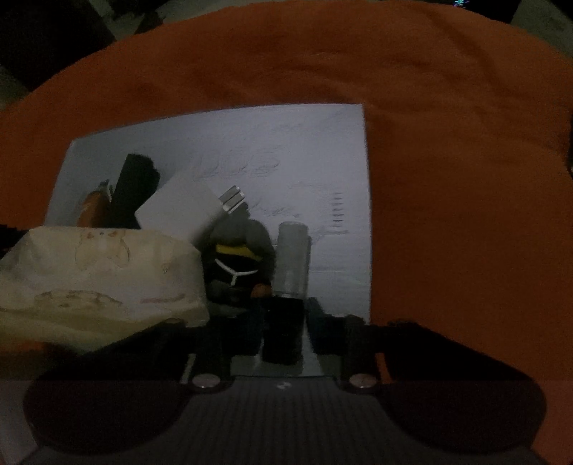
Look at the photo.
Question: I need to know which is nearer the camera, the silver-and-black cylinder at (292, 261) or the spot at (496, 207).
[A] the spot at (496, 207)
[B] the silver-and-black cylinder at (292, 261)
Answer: B

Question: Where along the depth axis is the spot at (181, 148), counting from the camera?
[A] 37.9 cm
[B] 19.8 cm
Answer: B

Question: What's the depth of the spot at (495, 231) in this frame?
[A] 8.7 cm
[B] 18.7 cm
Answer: B

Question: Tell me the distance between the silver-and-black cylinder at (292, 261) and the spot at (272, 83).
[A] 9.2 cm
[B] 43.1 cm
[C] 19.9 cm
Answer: C

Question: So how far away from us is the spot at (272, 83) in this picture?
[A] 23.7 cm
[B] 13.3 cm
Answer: A

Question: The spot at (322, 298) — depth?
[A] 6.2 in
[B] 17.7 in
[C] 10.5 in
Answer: A

